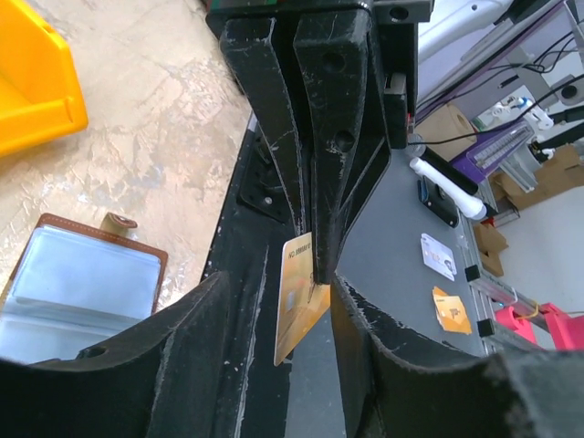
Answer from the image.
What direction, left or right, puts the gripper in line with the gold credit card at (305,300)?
Confirmed: right.
